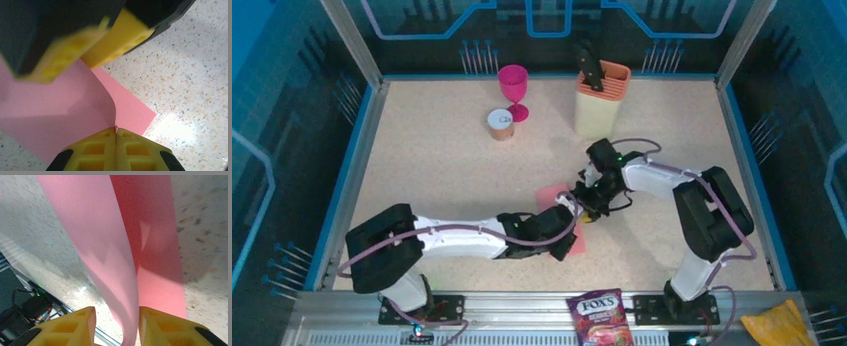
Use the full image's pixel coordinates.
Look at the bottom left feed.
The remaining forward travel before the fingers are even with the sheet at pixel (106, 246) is 44 millimetres.
